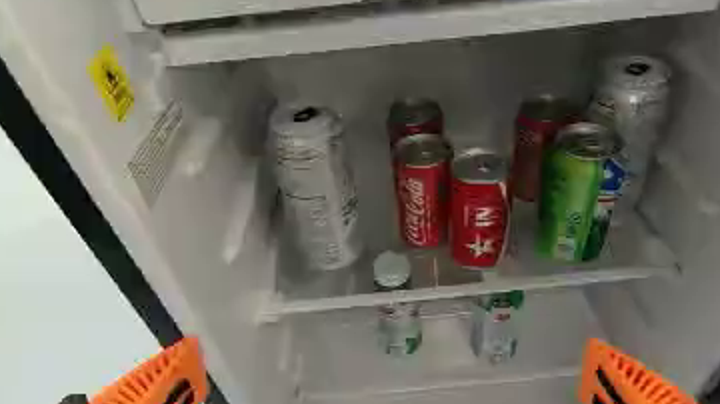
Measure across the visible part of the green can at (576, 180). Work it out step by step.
Real span ≈ 12.4 cm
Endpoints: (563, 261), (586, 123)
Span in the image = √((586 − 563)² + (261 − 123)²) = 140 px
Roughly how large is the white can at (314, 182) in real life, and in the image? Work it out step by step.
Real span ≈ 15.5 cm
Endpoints: (300, 104), (331, 268)
Span in the image = √((331 − 300)² + (268 − 104)²) = 167 px
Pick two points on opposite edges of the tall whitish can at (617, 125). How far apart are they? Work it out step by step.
Real span ≈ 6.3 cm
Endpoints: (588, 115), (657, 140)
Span in the image = √((657 − 588)² + (140 − 115)²) = 73 px
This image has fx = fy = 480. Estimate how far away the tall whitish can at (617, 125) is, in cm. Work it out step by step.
Depth = focal length × real span ÷ span in the image = 480 × 6.3 ÷ 73 = 41.4 cm
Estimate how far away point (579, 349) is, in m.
0.587
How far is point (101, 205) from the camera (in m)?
0.252
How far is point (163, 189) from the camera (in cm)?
29.7
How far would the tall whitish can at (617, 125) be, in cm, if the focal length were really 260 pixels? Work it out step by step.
Depth = focal length × real span ÷ span in the image = 260 × 6.3 ÷ 73 = 22.4 cm
